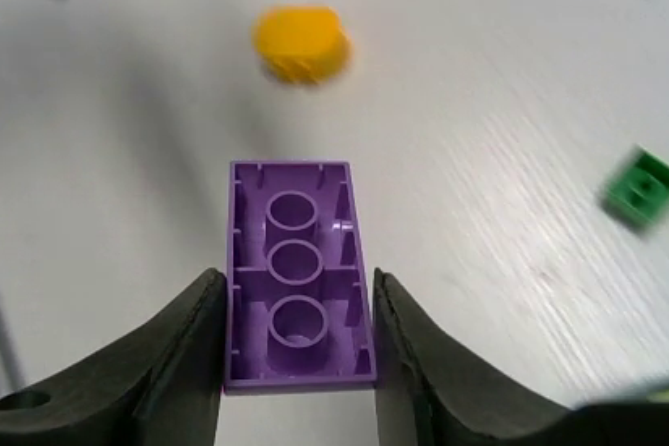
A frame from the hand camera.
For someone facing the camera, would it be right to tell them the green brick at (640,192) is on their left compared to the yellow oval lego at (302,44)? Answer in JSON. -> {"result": "yes"}
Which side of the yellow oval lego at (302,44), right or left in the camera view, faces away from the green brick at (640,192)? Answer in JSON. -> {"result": "left"}
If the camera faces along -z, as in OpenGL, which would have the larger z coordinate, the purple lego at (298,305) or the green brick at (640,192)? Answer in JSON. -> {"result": "the purple lego"}
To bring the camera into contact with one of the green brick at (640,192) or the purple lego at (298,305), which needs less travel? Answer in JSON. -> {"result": "the purple lego"}
